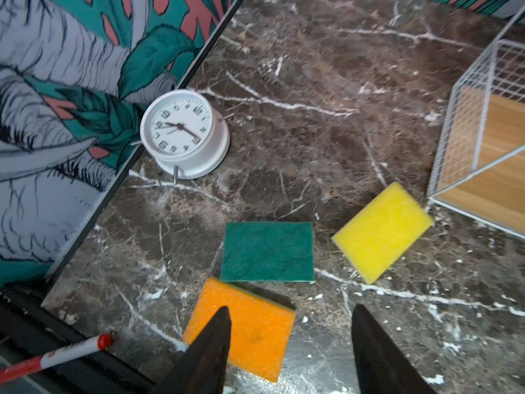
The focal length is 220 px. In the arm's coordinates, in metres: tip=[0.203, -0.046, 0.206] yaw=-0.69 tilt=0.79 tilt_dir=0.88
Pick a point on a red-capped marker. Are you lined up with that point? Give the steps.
Red-capped marker: at (48, 361)
Going straight down, the gripper lands at: (286, 286)
Gap right in the image ~ -0.276 m
Gap up in the image ~ -0.074 m
Image right, in the arm's axes = (cos(yaw), sin(yaw)) = (cos(-0.69), sin(-0.69)) = (0.771, -0.637)
Image up, in the arm's axes = (-sin(yaw), cos(yaw)) = (0.637, 0.771)
Move = gap right * image right + gap up * image up = -0.276 * (0.771, -0.637) + (-0.074) * (0.637, 0.771) = (-0.260, 0.119) m
Target = tip + move = (0.203, -0.046) + (-0.260, 0.119) = (-0.057, 0.073) m
Distance to move = sqrt((-0.260)**2 + 0.119**2) = 0.286 m
Lined up (within 0.02 m)? 0.286 >= 0.02, so no
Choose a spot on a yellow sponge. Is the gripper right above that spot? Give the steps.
Yellow sponge: at (383, 232)
Going straight down, the gripper lands at: (286, 286)
Gap right in the image ~ 0.124 m
Gap up in the image ~ 0.060 m
Image right, in the arm's axes = (cos(yaw), sin(yaw)) = (cos(-0.69), sin(-0.69)) = (0.771, -0.637)
Image up, in the arm's axes = (-sin(yaw), cos(yaw)) = (0.637, 0.771)
Move = gap right * image right + gap up * image up = 0.124 * (0.771, -0.637) + 0.060 * (0.637, 0.771) = (0.134, -0.033) m
Target = tip + move = (0.203, -0.046) + (0.134, -0.033) = (0.337, -0.079) m
Distance to move = sqrt(0.134**2 + (-0.033)**2) = 0.138 m
Lined up (within 0.02 m)? 0.138 >= 0.02, so no
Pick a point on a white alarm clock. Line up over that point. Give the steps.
White alarm clock: at (184, 133)
Going straight down, the gripper lands at: (286, 286)
Gap right in the image ~ -0.138 m
Gap up in the image ~ 0.187 m
Image right, in the arm's axes = (cos(yaw), sin(yaw)) = (cos(-0.69), sin(-0.69)) = (0.771, -0.637)
Image up, in the arm's axes = (-sin(yaw), cos(yaw)) = (0.637, 0.771)
Move = gap right * image right + gap up * image up = -0.138 * (0.771, -0.637) + 0.187 * (0.637, 0.771) = (0.013, 0.232) m
Target = tip + move = (0.203, -0.046) + (0.013, 0.232) = (0.216, 0.186) m
Distance to move = sqrt(0.013**2 + 0.232**2) = 0.232 m
Lined up already (within 0.02 m)? 0.232 >= 0.02, so no
